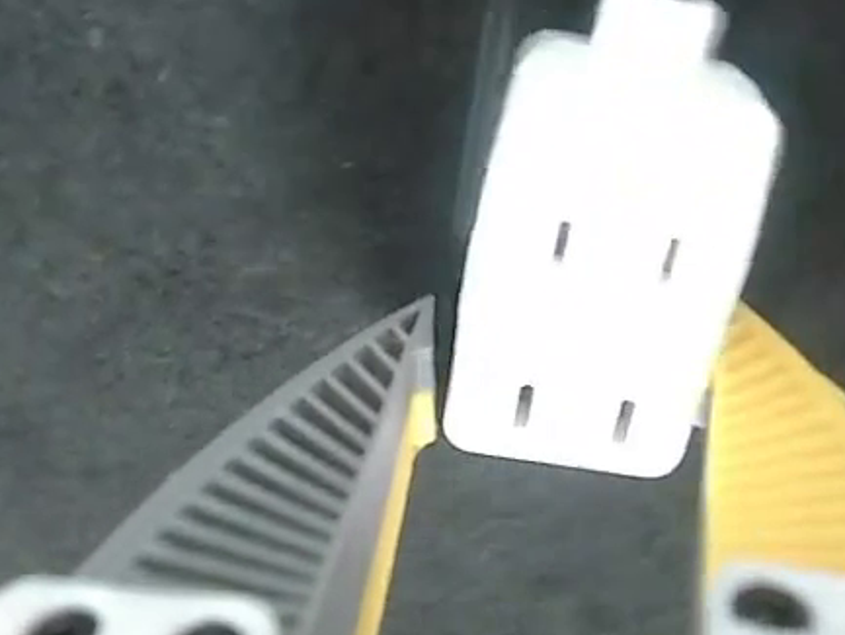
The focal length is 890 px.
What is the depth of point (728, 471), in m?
0.089
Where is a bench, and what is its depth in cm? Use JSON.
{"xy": [123, 26], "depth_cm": 10.6}
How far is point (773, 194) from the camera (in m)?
0.114
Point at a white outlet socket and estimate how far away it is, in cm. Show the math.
Pixel: (613, 258)
Edge pixels: (480, 199), (747, 266)
Size in the image = √((747 - 480)² + (266 - 199)²) = 275 px
Actual size ≈ 2.9 cm
Depth = focal length × actual size / size in the image = 890 × 2.9 / 275 = 9.4 cm
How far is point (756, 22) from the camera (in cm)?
10.5
